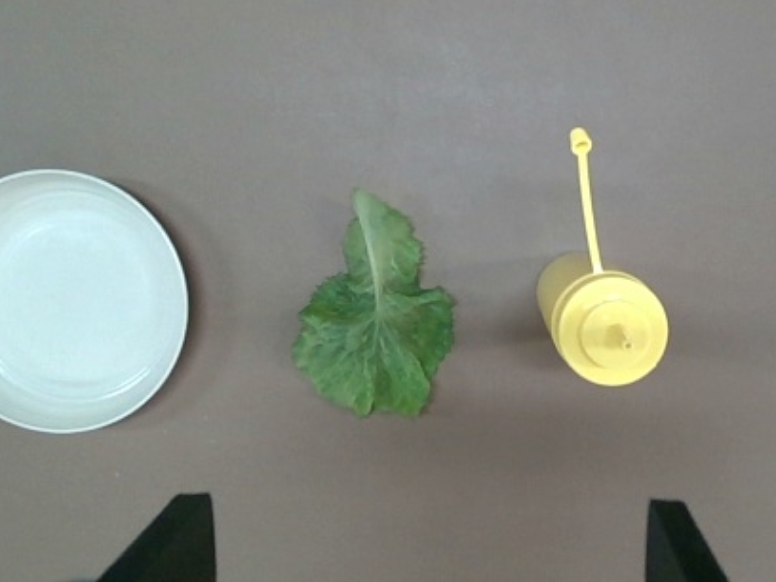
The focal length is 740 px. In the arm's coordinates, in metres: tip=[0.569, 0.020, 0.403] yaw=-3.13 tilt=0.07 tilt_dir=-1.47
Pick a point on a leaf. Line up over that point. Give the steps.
Leaf: pixel (377, 333)
Going straight down, the gripper lands at: (470, 302)
Offset right in the picture ≈ -0.070 m
Offset up in the picture ≈ -0.021 m
Picture right, in the arm's axes = (cos(yaw), sin(yaw)) = (cos(-3.13), sin(-3.13)) = (-1.000, -0.012)
Picture up, in the arm's axes = (-sin(yaw), cos(yaw)) = (0.012, -1.000)
Move = offset right × picture right + offset up × picture up = -0.070 × (-1.000, -0.012) + (-0.021) × (0.012, -1.000) = (0.070, 0.022) m
New position = tip + move = (0.569, 0.020) + (0.070, 0.022) = (0.639, 0.042) m
Distance to move = √(0.070² + 0.022²) = 0.073 m
Lined up already (within 0.02 m)? 0.073 ≥ 0.02, so no
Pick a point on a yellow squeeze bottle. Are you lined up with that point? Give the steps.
Yellow squeeze bottle: pixel (605, 322)
Going straight down, the gripper lands at: (470, 302)
Offset right in the picture ≈ 0.077 m
Offset up in the picture ≈ 0.007 m (measured in the arm's xy plane; from this camera angle, the point appears below the landing spot)
Picture right, in the arm's axes = (cos(yaw), sin(yaw)) = (cos(-3.13), sin(-3.13)) = (-1.000, -0.012)
Picture up, in the arm's axes = (-sin(yaw), cos(yaw)) = (0.012, -1.000)
Move = offset right × picture right + offset up × picture up = 0.077 × (-1.000, -0.012) + 0.007 × (0.012, -1.000) = (-0.077, -0.008) m
New position = tip + move = (0.569, 0.020) + (-0.077, -0.008) = (0.492, 0.012) m
Distance to move = √((-0.077)² + (-0.008)²) = 0.077 m
Lined up (within 0.02 m)? 0.077 ≥ 0.02, so no
